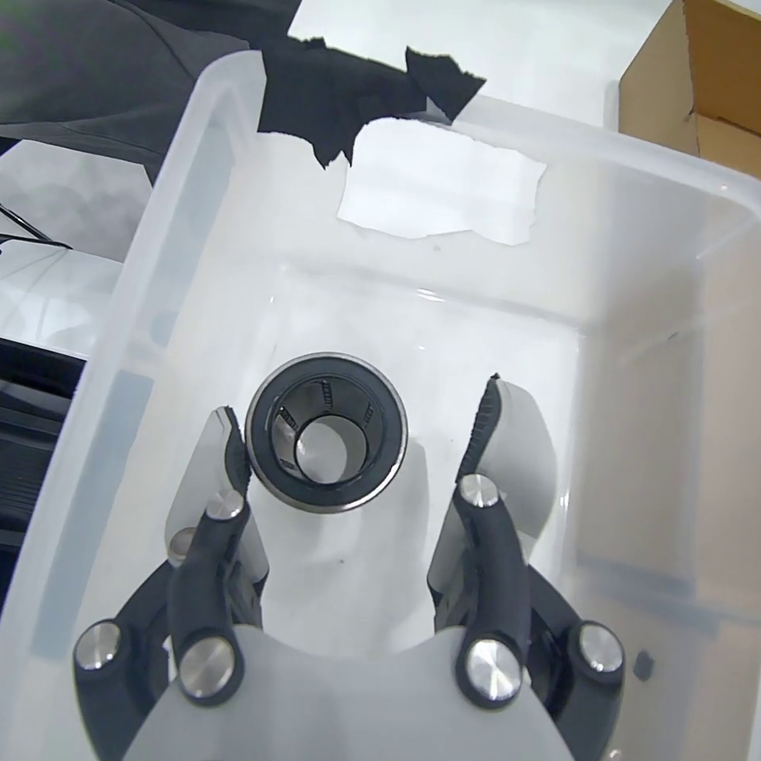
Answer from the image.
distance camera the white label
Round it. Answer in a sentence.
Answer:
The white label sits about 6 inches away.
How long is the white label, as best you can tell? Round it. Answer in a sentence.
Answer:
It measures roughly 3 inches.
